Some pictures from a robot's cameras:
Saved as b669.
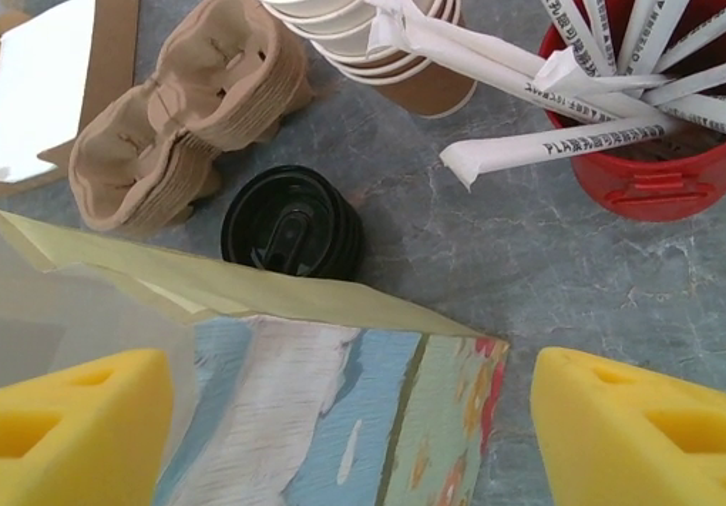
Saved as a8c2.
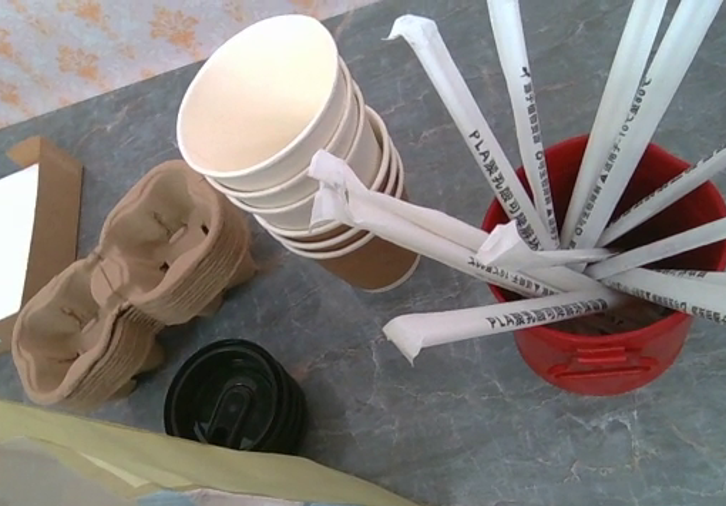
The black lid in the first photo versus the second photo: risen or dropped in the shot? risen
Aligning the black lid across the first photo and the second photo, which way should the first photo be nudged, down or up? down
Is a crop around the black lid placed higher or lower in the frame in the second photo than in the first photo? lower
